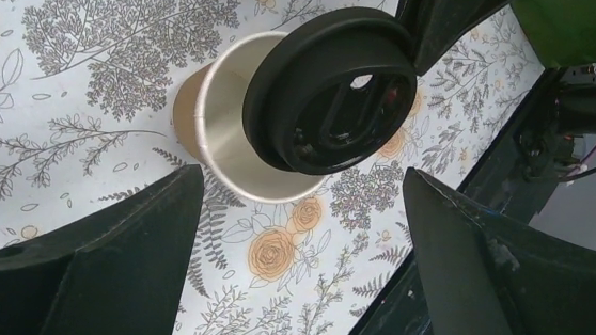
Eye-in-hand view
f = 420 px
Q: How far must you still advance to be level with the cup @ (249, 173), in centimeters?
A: Around 4.2 centimeters forward.
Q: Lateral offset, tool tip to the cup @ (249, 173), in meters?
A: 0.029 meters left.
